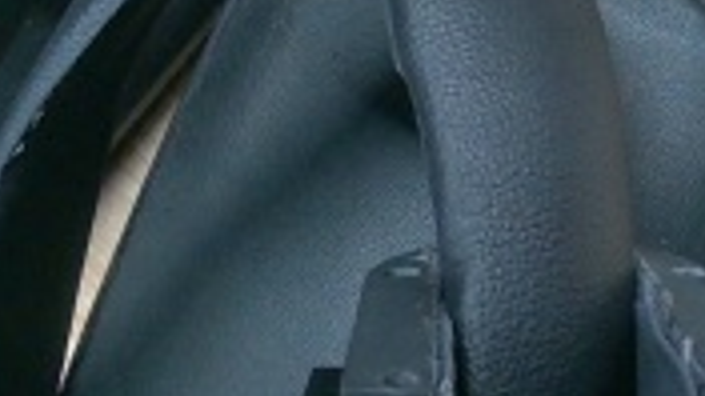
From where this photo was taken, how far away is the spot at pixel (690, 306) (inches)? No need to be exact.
3 inches
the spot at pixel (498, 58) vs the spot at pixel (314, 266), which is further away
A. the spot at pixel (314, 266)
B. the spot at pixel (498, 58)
A. the spot at pixel (314, 266)
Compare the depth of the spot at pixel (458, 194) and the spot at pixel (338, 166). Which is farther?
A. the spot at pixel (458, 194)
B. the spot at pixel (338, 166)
B. the spot at pixel (338, 166)
